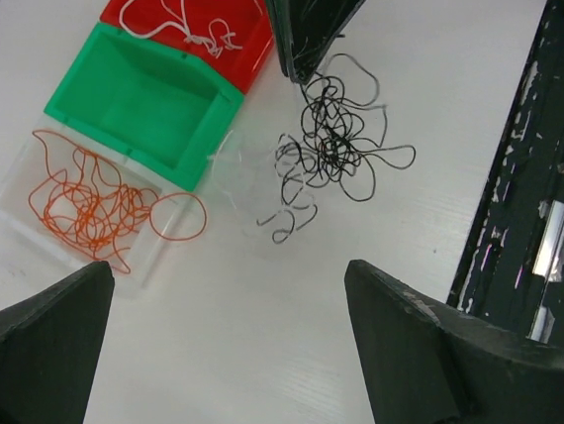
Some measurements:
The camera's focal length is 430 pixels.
Would the green plastic bin at (143, 98) be narrow enough to fit between fingers spread 200 mm apart? True or false? Answer: true
If the robot picked up the green plastic bin at (143, 98), would it need to carry it left or right to reach the red plastic bin at (236, 64)? Answer: right
